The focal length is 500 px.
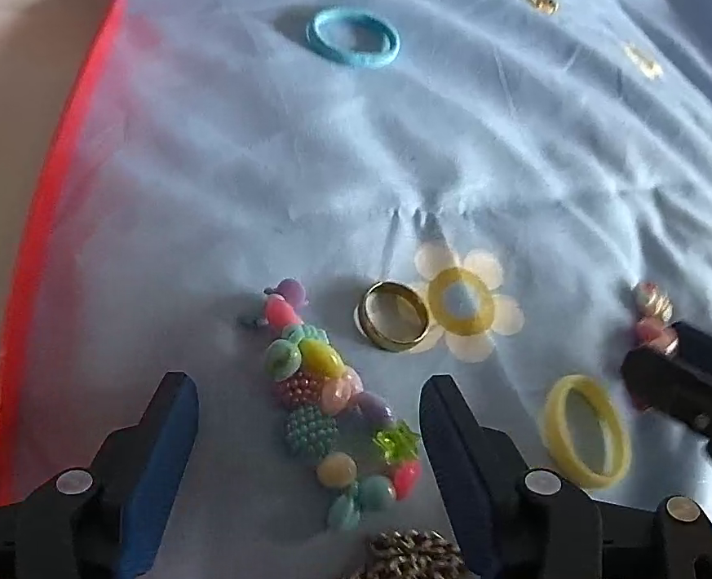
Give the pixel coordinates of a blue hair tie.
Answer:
(353,36)

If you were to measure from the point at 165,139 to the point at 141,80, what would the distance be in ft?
0.117

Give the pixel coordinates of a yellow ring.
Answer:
[587, 429]

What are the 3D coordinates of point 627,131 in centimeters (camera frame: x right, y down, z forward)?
(15.6, -8.6, 24.5)

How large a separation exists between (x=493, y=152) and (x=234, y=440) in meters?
0.159

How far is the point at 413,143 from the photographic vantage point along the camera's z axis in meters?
0.195

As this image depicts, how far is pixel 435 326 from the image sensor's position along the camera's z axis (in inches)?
6.31

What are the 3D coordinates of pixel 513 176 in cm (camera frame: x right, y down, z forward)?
(6.8, -4.8, 20.6)

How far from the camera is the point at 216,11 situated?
19.8cm

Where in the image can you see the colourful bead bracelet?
[333, 407]

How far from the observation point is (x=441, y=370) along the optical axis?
15.2cm

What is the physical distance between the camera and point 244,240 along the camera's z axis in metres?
0.153

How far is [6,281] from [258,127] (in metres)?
0.104

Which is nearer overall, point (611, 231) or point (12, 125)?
point (12, 125)

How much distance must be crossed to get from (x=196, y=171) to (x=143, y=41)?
0.260ft

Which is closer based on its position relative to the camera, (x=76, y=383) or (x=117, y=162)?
(x=76, y=383)

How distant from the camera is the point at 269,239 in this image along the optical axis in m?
0.156

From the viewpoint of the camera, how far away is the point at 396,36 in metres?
0.213

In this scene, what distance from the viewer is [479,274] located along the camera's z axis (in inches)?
6.93

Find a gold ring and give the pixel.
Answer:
(395, 316)

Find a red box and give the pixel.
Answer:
(39, 244)

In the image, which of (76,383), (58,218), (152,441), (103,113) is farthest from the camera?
(103,113)
